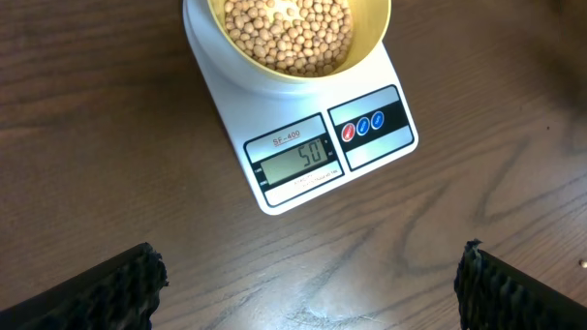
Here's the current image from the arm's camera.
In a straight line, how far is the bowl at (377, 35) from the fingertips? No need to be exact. ~0.17 metres
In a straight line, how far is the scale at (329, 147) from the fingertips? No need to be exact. ~0.17 metres
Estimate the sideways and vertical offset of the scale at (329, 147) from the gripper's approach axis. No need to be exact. 0.01 metres right; 0.03 metres down
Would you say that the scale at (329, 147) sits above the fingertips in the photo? yes
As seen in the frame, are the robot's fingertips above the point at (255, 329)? yes
